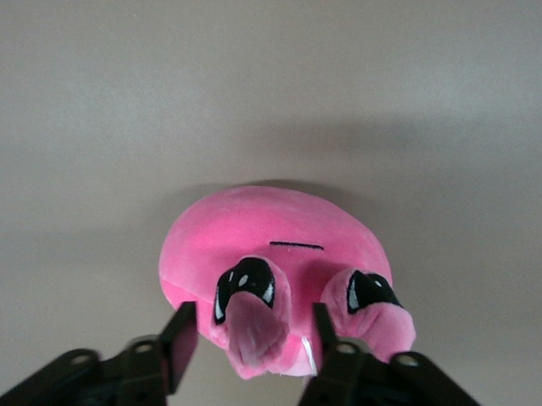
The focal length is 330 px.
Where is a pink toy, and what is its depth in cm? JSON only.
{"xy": [306, 254], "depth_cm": 20.3}
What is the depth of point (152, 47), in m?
0.287
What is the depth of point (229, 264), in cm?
22.0
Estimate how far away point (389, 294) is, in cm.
16.6
